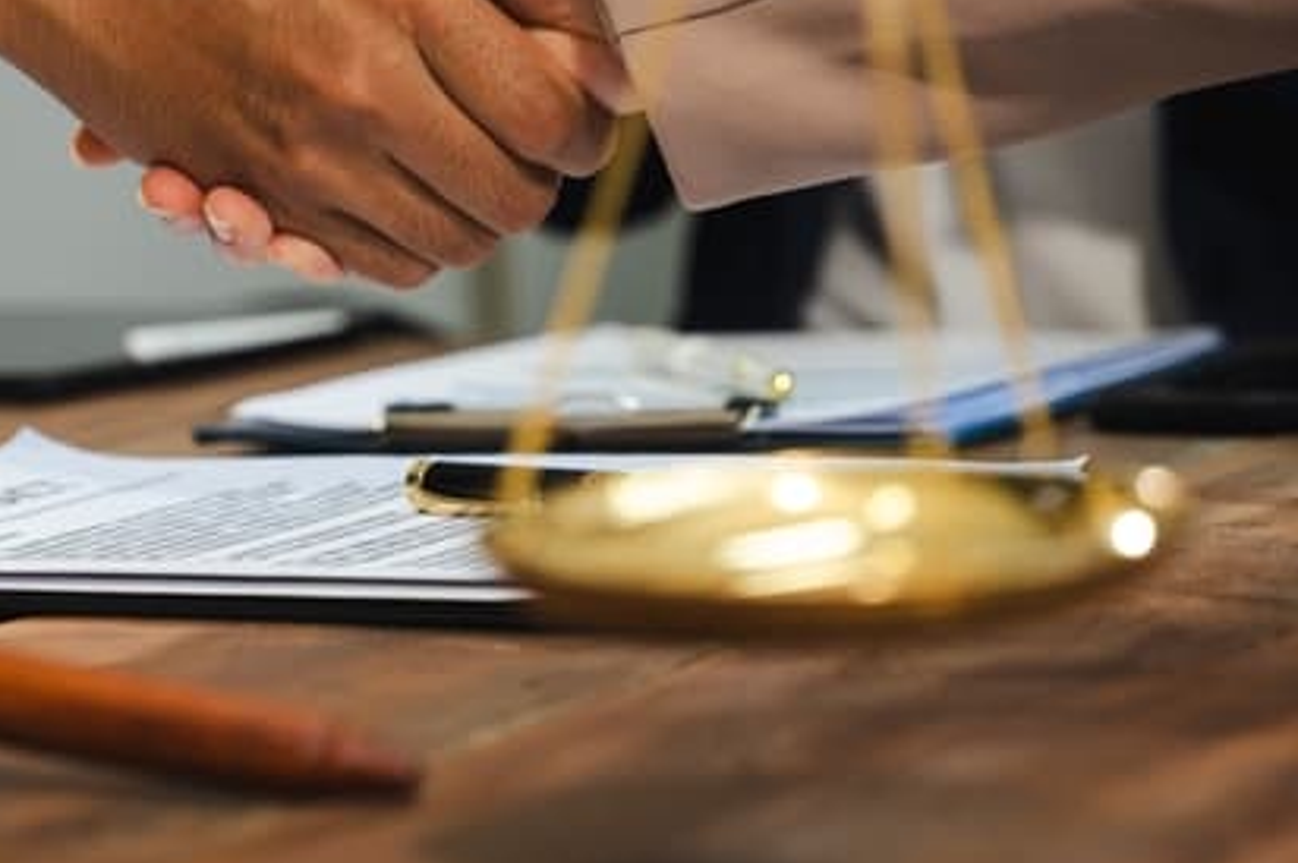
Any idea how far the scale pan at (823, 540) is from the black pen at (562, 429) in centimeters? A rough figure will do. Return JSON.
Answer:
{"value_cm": 44}
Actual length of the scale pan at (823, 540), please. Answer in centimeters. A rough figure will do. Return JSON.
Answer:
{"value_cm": 10}
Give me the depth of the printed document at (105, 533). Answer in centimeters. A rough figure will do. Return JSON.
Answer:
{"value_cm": 96}
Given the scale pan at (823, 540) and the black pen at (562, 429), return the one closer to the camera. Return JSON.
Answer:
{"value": "scale pan"}
